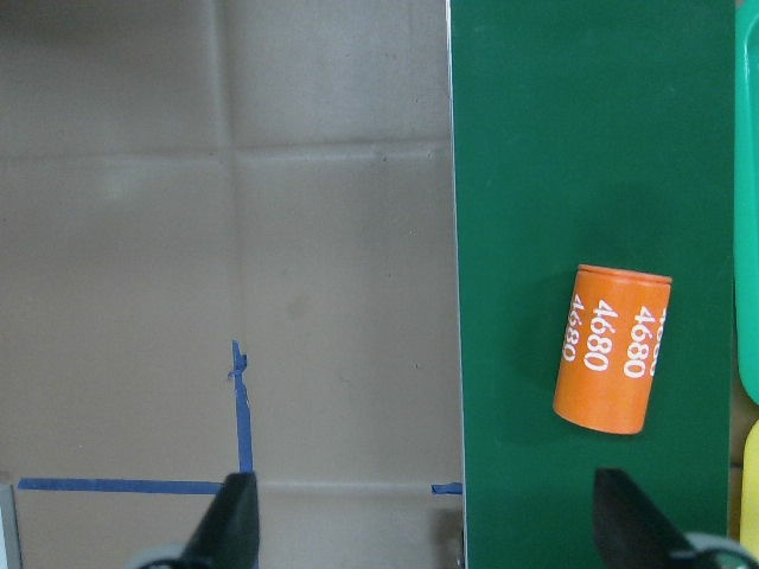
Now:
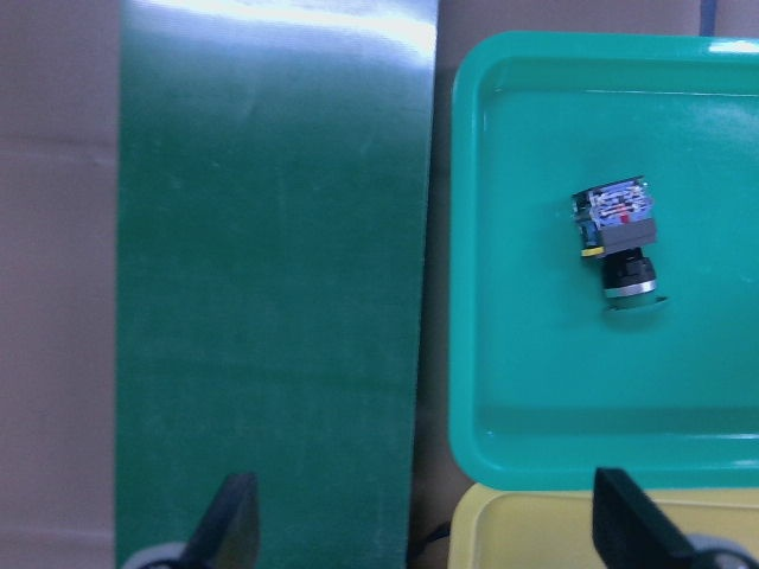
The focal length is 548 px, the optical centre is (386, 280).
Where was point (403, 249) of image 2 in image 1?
[715, 194]
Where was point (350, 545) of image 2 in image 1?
[680, 468]
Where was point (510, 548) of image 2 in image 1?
out of view
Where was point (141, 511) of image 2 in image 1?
[491, 449]
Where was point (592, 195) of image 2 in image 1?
out of view
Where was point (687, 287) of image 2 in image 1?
out of view
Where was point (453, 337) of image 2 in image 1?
[740, 276]
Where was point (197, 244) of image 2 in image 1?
[526, 211]
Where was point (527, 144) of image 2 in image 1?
out of view
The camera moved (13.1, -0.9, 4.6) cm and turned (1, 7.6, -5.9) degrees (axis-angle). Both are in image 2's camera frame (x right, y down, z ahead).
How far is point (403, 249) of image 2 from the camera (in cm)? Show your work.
Match in image 1: (715, 194)
Lens distortion: small
With the camera's turn undone = (715, 194) rotated by (-1, -7.6, 5.9) degrees = (628, 237)
Disparity in x = 628 − 403 = 225 px
Pixels from centre = 628 − 386 = 242 px
Depth = (focal length × move right − pixels from centre × move ahead) / disparity = (548 × 13.1 − 242 × 4.6) / 225 = (7178.8 − 1113.2) / 225 = 6065.6 / 225 = 27.0 cm
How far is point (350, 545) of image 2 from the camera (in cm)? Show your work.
Match in image 1: (680, 468)
Lens distortion: small
With the camera's turn undone = (680, 468) rotated by (-1, -7.6, 5.9) degrees = (574, 492)
Disparity in x = 574 − 350 = 224 px
Pixels from centre = 574 − 386 = 188 px
Depth = (focal length × move right − pixels from centre × move ahead) / disparity = (548 × 13.1 − 188 × 4.6) / 224 = (7178.8 − 864.8) / 224 = 6314 / 224 = 28.2 cm
